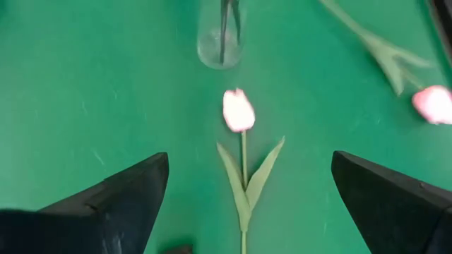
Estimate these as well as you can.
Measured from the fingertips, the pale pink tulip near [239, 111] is 15 cm away.
